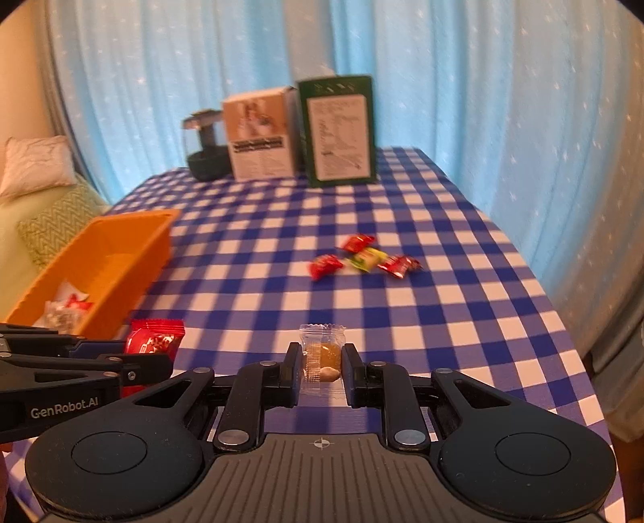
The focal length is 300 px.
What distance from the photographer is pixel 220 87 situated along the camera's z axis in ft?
2.50

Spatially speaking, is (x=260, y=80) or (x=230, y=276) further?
(x=260, y=80)

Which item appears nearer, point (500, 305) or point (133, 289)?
point (500, 305)

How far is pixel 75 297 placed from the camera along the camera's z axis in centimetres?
32.3

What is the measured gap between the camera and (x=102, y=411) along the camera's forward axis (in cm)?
5.4

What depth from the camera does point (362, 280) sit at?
0.34 m

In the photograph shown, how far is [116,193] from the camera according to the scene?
4.063ft

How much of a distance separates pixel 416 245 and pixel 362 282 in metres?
0.10

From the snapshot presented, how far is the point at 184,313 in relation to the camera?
1.051ft

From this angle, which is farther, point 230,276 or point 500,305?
point 230,276

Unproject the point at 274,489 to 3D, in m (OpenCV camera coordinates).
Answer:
(-0.008, 0.037, 0.043)

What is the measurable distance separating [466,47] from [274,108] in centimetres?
53.1

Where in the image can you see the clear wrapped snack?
[322,356]

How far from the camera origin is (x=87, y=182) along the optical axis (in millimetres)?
1152

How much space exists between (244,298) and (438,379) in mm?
278

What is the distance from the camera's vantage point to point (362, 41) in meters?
0.62

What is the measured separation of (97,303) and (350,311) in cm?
26.7

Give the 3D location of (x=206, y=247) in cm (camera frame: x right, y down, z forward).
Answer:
(-17.0, -4.6, 42.0)
